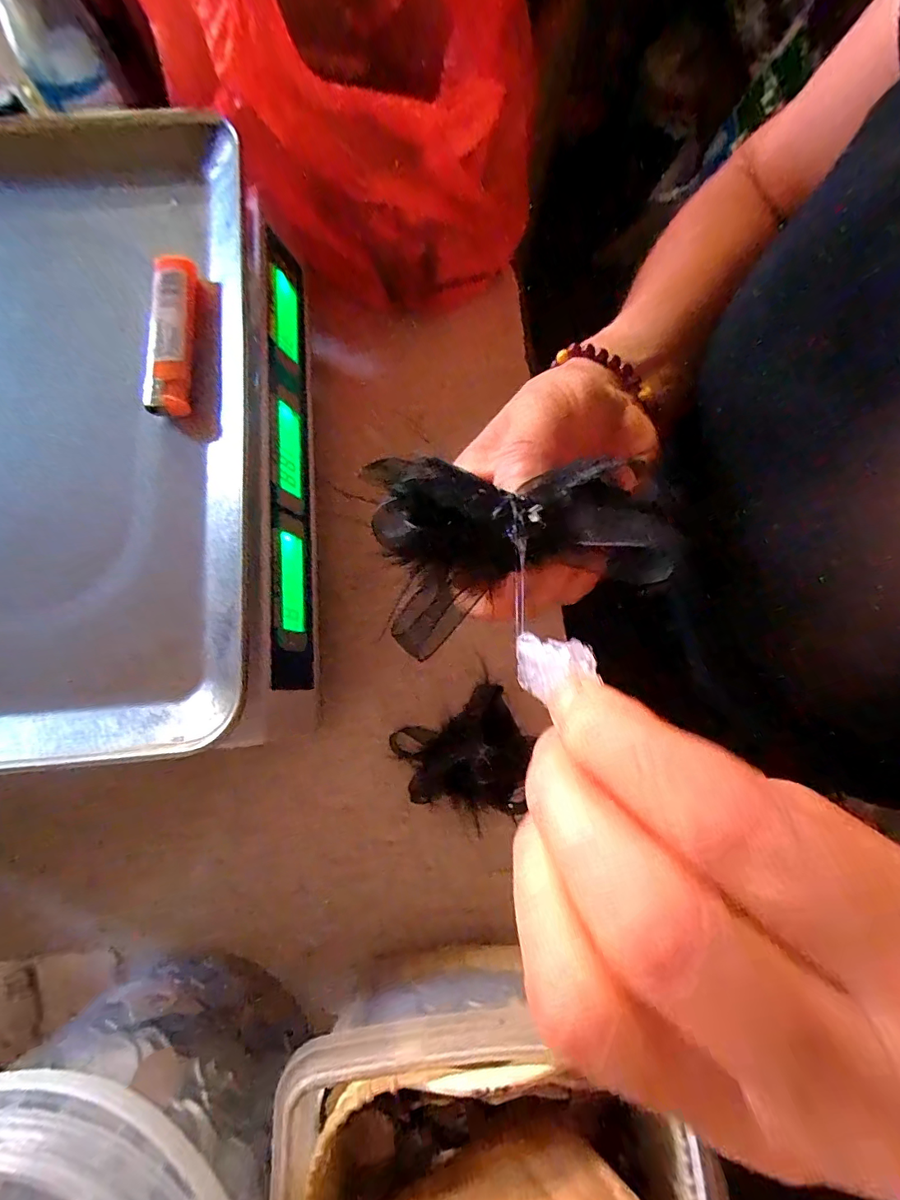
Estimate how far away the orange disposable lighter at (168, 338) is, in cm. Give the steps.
Endpoints: (177, 256), (166, 417)
True span ≈ 7.9 cm
Apparent span = √((177 - 166)² + (417 - 256)²) = 161 px
Focal length ≈ 490 px
Depth = focal length · true span / apparent span = 490 · 7.9 / 161 = 24.0 cm
